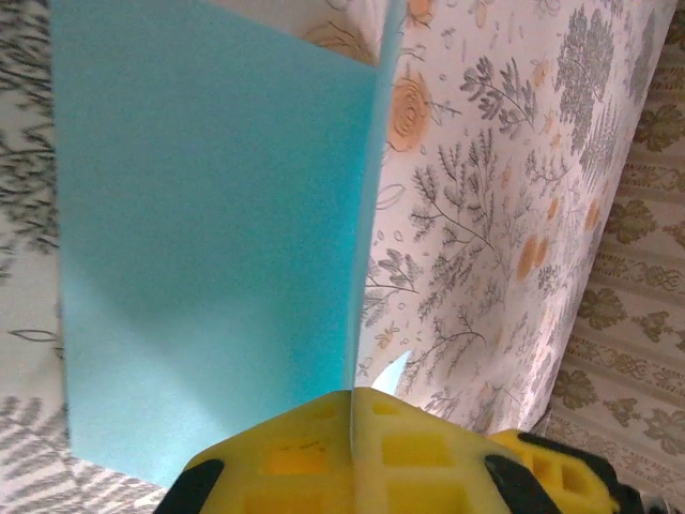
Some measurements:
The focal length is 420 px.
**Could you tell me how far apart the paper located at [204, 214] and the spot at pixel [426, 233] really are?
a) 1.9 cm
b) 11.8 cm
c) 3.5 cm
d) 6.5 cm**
b)

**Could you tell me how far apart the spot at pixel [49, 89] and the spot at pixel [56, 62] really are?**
0.5 cm

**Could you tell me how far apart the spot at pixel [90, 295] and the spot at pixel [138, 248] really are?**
1.3 cm

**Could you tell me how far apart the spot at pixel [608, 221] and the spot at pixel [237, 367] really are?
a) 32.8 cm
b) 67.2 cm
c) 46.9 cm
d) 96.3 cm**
b)

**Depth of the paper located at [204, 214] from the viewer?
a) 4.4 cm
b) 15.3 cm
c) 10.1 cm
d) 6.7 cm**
c)

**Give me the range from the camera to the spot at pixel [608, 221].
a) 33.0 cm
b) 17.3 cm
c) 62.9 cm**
c)

